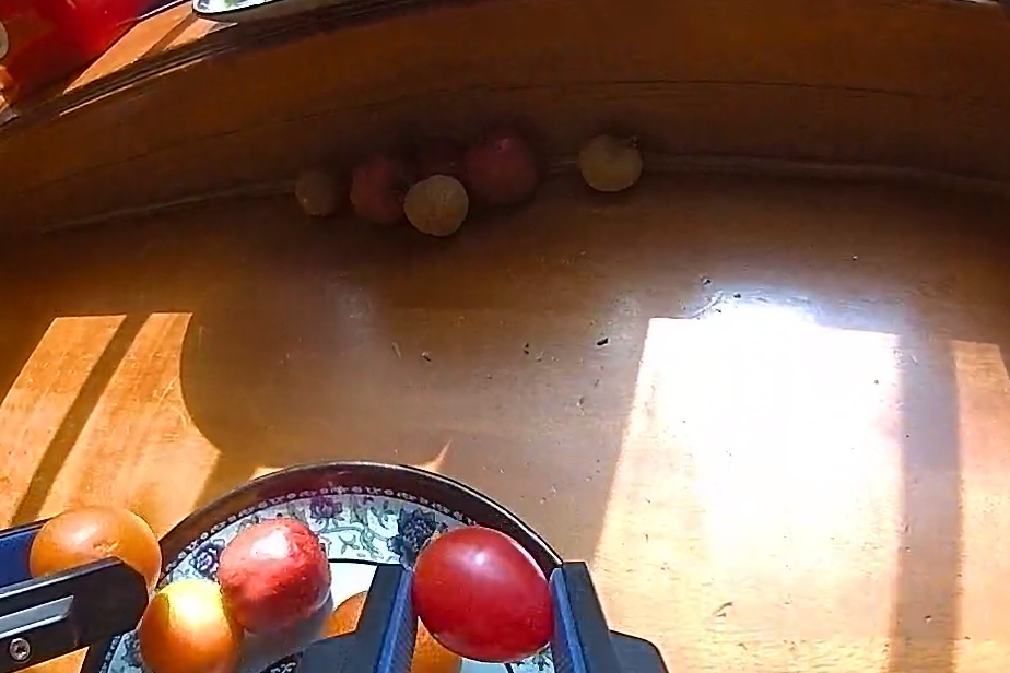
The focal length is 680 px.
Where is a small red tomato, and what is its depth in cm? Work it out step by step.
Pixel: (481, 591)
Opposite edges: (412, 594), (549, 594)
Span in pixels = 549 - 412 = 137 px
Physical span: about 2.4 cm
Distance from the camera = focal length * physical span / span in pixels = 680 * 2.4 / 137 = 11.9 cm
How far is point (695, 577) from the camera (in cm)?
17.6
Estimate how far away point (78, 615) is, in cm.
12.8
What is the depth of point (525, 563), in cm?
11.7
